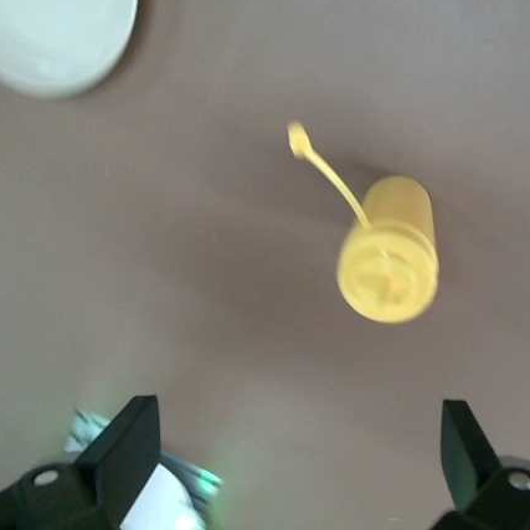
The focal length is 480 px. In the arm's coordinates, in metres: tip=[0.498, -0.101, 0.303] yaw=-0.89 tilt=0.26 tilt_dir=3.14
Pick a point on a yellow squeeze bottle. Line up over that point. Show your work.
Yellow squeeze bottle: at (390, 257)
Spot straight below the gripper: (355, 258)
Gap right in the picture: about 0.022 m
Gap up in the picture: about 0.003 m
Picture right, in the arm's axes = (cos(yaw), sin(yaw)) = (cos(-0.89), sin(-0.89)) = (0.629, -0.777)
Picture up, in the arm's axes = (-sin(yaw), cos(yaw)) = (0.777, 0.629)
Move = gap right * picture right + gap up * picture up = 0.022 * (0.629, -0.777) + 0.003 * (0.777, 0.629) = (0.016, -0.015) m
Target = tip + move = (0.498, -0.101) + (0.016, -0.015) = (0.514, -0.116) m
Distance to move = sqrt(0.016^2 + (-0.015)^2) = 0.022 m
Lined up before the move (within 0.02 m)? 0.022 >= 0.02, so no
